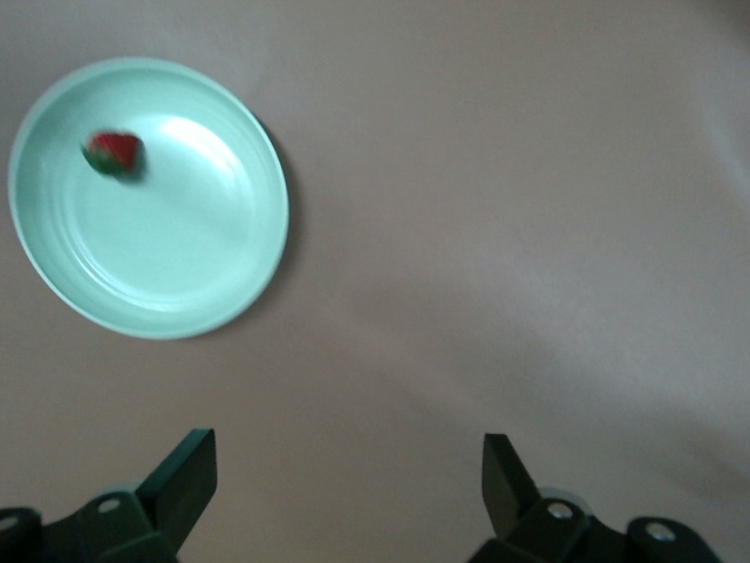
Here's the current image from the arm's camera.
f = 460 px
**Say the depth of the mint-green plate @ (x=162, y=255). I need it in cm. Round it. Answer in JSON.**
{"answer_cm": 35}

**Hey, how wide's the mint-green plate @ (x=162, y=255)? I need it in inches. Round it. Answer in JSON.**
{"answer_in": 8}

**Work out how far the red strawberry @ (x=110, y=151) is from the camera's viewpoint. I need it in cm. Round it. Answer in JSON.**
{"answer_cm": 31}

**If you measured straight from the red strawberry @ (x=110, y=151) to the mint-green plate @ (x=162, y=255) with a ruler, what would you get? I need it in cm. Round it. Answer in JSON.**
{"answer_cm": 8}

